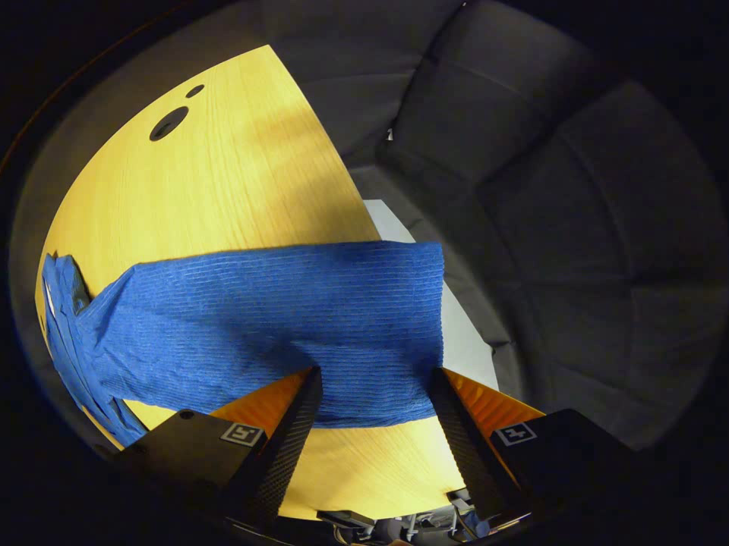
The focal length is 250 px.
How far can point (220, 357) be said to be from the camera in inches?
5.17

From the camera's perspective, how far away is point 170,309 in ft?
0.46

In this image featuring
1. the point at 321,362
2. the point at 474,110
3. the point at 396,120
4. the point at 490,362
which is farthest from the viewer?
the point at 490,362

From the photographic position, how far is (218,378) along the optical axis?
0.419 ft

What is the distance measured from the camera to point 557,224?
370 mm

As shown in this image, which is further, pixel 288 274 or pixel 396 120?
pixel 396 120

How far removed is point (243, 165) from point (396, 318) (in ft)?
0.56

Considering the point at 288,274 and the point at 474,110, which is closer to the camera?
the point at 288,274

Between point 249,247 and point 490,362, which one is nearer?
point 249,247

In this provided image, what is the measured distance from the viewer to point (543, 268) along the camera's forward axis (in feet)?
1.58

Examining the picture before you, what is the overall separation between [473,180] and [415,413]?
1.895 ft

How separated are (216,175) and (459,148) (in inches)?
20.72

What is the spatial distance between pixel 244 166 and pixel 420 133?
55.1 cm

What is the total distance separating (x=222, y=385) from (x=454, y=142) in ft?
2.09

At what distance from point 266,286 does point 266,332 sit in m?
0.03

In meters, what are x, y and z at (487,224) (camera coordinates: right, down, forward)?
(0.324, -0.149, 0.574)

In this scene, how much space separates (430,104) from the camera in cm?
42.2

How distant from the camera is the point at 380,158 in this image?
753 millimetres

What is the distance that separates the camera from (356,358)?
13.5 centimetres

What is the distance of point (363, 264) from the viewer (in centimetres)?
14.3

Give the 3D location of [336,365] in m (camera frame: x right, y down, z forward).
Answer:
(-0.016, 0.062, 0.133)

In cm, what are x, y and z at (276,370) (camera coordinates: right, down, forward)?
(-5.4, 6.7, 13.1)

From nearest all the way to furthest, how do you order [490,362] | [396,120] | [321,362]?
[321,362] → [396,120] → [490,362]
